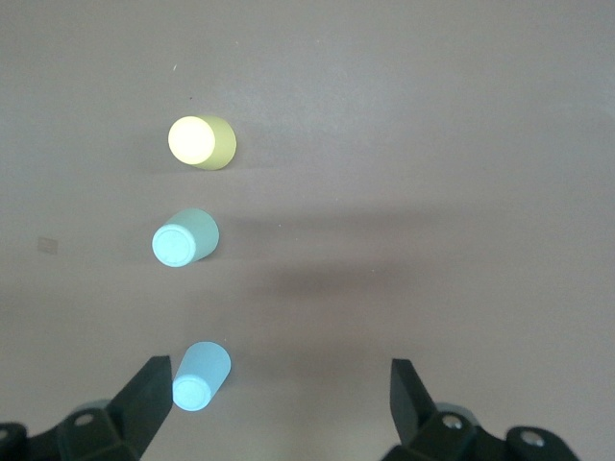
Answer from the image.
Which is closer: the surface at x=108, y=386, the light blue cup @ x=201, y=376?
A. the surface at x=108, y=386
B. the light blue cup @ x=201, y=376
B

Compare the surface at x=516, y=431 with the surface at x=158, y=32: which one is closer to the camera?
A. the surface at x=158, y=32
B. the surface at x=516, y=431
B

